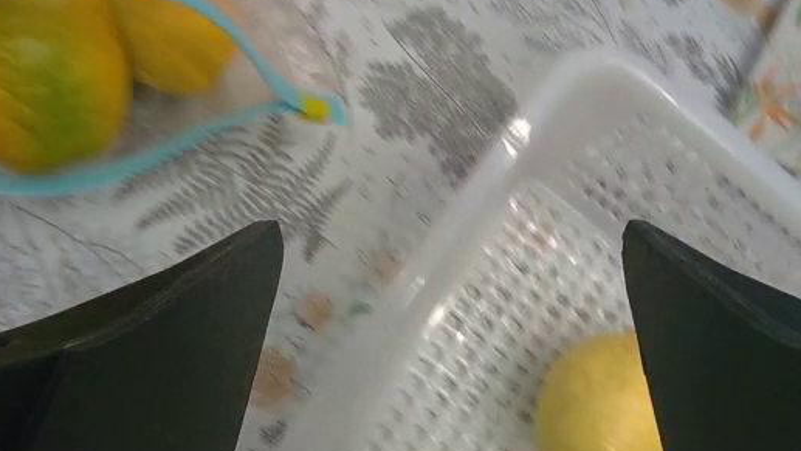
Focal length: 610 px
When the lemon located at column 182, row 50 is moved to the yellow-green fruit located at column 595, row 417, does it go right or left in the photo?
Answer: right
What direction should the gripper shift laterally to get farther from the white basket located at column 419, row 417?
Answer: right
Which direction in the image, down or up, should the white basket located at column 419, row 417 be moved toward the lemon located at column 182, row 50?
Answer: up
